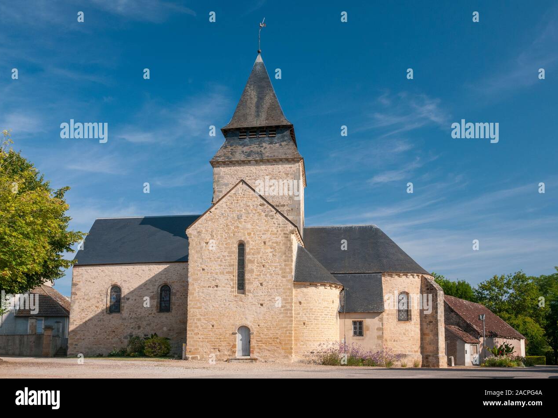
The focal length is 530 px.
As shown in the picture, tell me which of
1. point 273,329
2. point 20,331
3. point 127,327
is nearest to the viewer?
point 273,329

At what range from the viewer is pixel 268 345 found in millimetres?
24031

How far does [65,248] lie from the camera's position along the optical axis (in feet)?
86.9

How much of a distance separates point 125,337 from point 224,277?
28.7 feet

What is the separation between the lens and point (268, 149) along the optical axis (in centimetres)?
3139

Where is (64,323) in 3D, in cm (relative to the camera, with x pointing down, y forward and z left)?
(800, 3706, 1489)

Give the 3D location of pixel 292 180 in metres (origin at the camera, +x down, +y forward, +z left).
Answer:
(-1.69, 31.06, -0.79)

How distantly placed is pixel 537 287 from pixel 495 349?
29.2 m

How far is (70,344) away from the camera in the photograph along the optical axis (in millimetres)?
30480

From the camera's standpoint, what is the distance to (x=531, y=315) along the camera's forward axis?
5360cm

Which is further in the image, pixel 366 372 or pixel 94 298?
pixel 94 298

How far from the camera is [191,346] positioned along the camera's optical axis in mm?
24733

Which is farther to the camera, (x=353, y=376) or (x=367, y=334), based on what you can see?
(x=367, y=334)

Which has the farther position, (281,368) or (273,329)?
(273,329)

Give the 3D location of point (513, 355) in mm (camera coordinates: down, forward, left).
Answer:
(10545, 38351, -16894)

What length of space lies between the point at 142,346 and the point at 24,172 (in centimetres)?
1121

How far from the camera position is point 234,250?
2514cm

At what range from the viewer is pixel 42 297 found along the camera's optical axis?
37525mm

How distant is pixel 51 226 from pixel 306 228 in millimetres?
15335

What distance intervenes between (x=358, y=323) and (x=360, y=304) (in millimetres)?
970

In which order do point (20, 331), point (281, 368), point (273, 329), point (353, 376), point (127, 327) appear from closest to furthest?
point (353, 376), point (281, 368), point (273, 329), point (127, 327), point (20, 331)

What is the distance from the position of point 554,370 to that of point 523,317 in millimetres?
29565

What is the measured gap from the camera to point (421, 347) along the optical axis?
92.2 feet
